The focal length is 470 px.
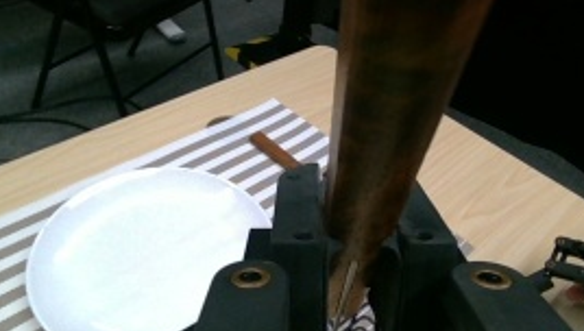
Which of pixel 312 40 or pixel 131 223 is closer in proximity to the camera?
pixel 131 223

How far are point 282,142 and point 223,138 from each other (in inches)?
2.62

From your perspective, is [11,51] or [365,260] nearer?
[365,260]

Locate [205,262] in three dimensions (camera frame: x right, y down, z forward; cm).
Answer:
(-7.4, 8.4, 40.7)

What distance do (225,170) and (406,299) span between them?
0.43 meters

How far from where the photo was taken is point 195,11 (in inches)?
82.46

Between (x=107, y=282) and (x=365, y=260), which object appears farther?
(x=107, y=282)

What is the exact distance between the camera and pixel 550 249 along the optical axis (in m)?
0.46

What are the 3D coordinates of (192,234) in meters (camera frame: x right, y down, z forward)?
(-0.089, 0.062, 0.428)

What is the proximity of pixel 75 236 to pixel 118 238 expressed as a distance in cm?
3.6

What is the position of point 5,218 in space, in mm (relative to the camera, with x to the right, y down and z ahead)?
(-257, 48, 429)

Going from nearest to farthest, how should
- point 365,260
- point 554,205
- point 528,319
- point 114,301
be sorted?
point 528,319 → point 365,260 → point 114,301 → point 554,205

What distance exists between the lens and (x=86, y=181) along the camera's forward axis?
0.47 meters

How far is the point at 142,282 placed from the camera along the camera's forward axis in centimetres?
38.8

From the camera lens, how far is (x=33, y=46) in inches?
71.33

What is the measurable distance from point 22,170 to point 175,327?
24.3 cm

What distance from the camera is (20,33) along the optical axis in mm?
1873

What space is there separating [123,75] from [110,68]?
495 mm

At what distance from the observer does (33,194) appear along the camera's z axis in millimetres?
453

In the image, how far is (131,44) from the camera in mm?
1812

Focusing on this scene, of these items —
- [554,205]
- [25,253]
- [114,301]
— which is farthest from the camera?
[554,205]

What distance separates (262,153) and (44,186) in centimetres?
21.9

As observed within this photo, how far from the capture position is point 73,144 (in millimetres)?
511
